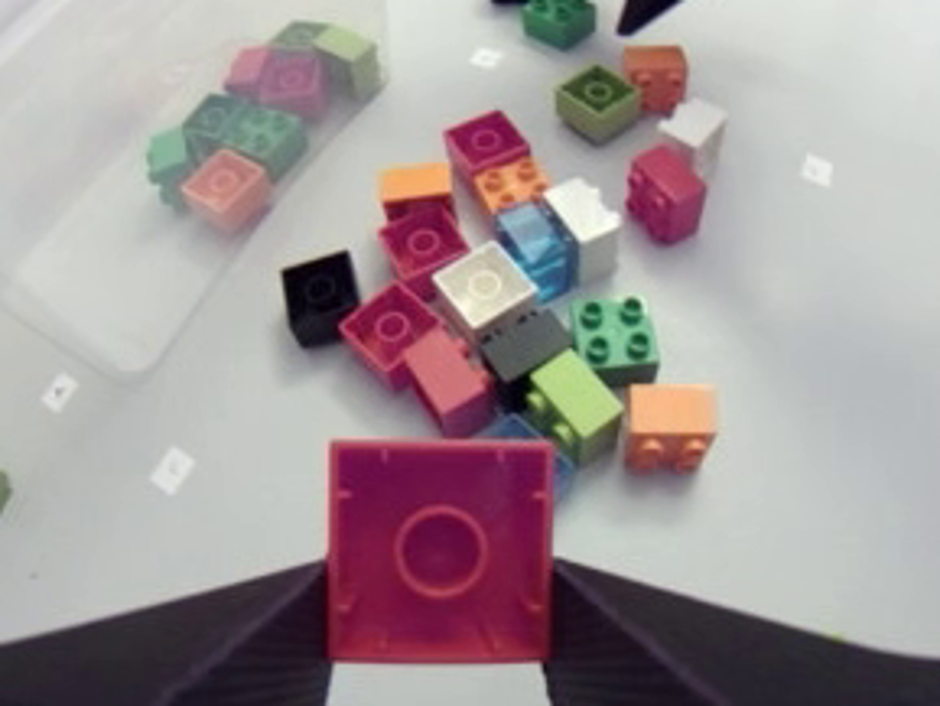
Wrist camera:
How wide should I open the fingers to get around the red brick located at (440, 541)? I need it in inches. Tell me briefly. 1.3 in, roughly.
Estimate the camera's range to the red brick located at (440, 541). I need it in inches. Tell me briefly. About 4.1 in.
